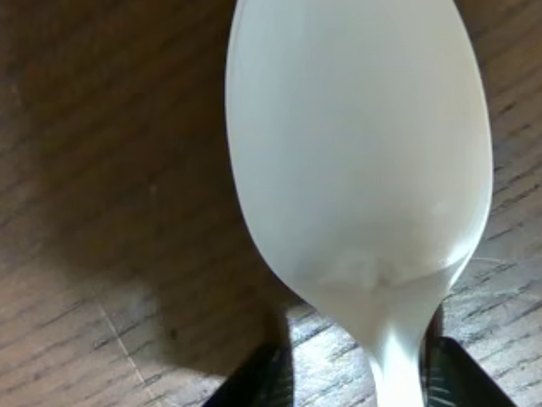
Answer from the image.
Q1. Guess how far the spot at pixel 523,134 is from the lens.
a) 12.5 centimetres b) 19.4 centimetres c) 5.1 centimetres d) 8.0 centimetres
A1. d) 8.0 centimetres

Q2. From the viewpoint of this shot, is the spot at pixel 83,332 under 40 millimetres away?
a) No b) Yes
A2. a) No

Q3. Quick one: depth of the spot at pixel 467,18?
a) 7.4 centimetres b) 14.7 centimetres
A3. a) 7.4 centimetres

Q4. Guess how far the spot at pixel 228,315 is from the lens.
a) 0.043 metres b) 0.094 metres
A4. b) 0.094 metres

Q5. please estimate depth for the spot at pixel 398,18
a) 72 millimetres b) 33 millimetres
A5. a) 72 millimetres

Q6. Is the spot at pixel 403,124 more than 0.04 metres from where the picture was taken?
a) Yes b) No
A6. a) Yes

